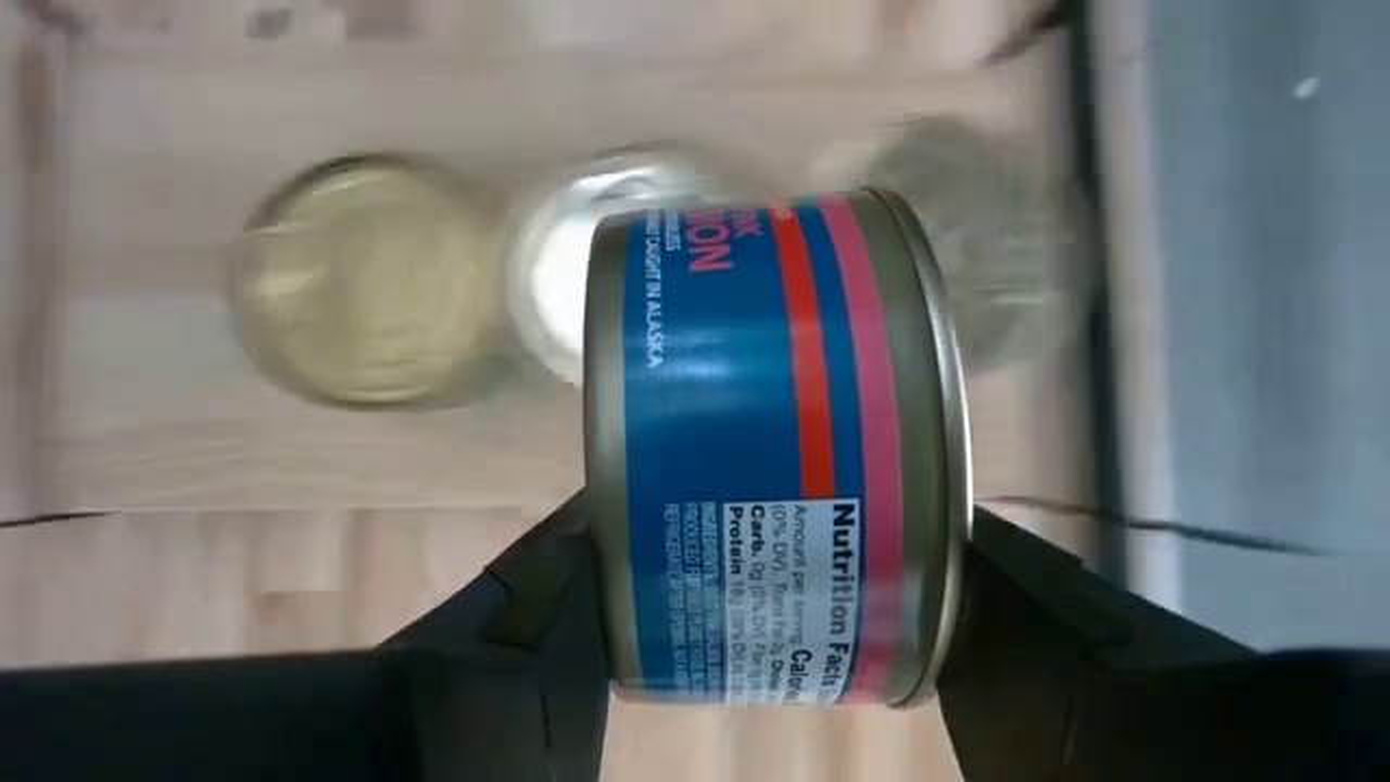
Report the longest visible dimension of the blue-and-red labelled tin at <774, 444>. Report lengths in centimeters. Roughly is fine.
about 7 centimeters

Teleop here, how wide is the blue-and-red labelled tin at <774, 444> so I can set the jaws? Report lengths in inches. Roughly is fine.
about 2 inches

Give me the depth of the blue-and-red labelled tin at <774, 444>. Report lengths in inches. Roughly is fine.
about 3 inches

